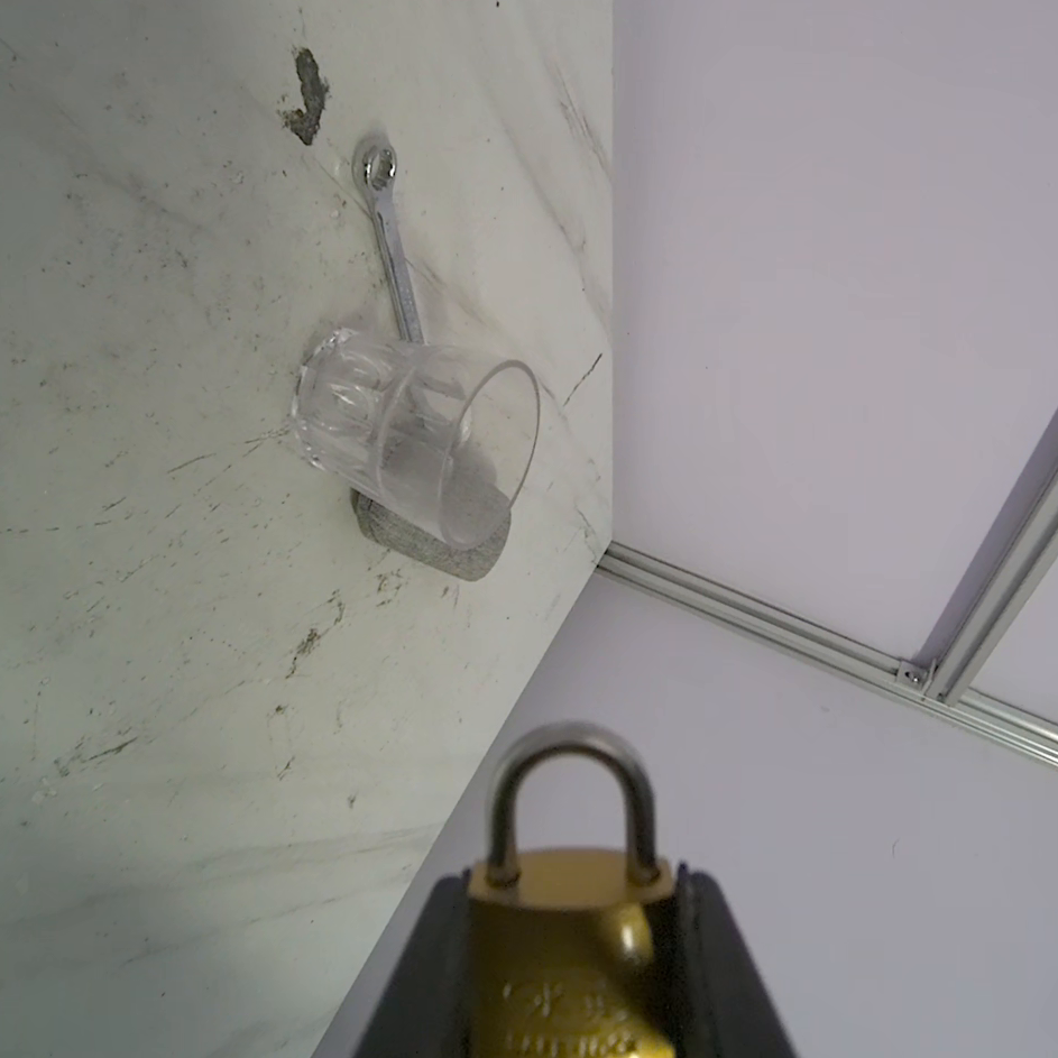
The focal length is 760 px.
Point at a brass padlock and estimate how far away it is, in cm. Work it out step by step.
Pixel: (570, 912)
Edges: (470, 913), (672, 912)
Span in pixels = √((672 − 470)² + (913 − 912)²) = 202 px
True span ≈ 2.2 cm
Depth = focal length × true span ÷ span in pixels = 760 × 2.2 ÷ 202 = 8.3 cm
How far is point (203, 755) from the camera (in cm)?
36.6
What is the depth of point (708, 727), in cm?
81.3
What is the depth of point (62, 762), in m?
0.293
